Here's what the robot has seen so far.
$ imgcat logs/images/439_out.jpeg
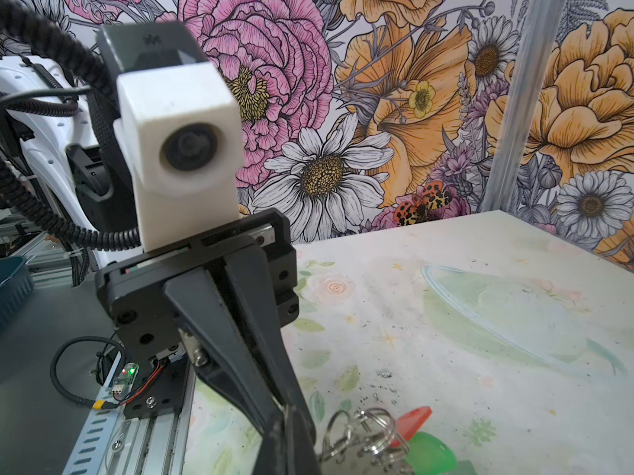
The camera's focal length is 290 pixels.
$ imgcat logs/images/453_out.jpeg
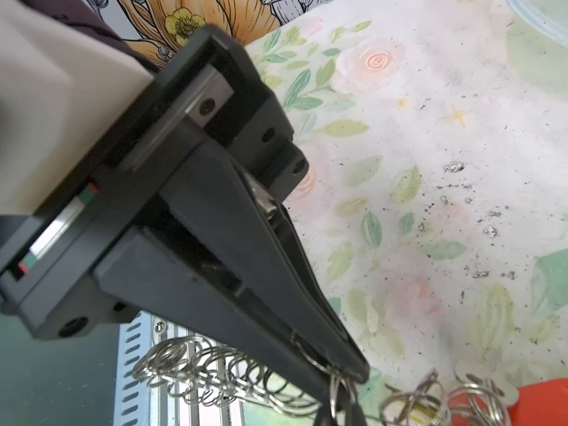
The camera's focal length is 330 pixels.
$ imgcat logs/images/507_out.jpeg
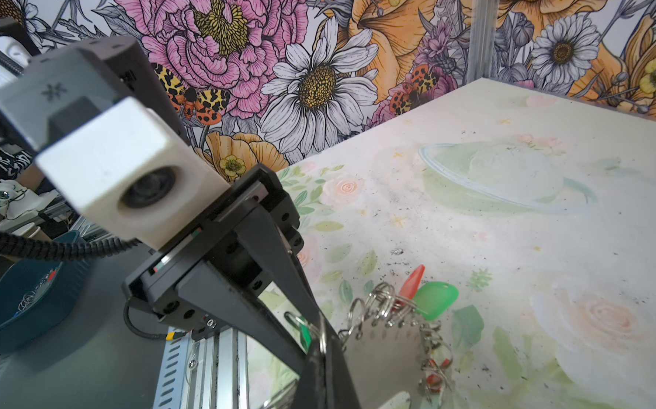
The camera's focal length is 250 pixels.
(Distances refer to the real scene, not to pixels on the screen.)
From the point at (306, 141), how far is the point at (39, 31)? The point at (39, 31) lies at a distance from the point at (306, 141) of about 52.5 cm.
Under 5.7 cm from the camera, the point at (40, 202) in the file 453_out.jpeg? Nope
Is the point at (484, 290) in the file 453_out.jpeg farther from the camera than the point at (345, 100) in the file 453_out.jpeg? Nope
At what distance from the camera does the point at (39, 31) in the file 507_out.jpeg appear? The point at (39, 31) in the file 507_out.jpeg lies at roughly 43.8 cm from the camera.
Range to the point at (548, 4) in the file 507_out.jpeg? The distance between the lens and the point at (548, 4) in the file 507_out.jpeg is 52.4 cm.
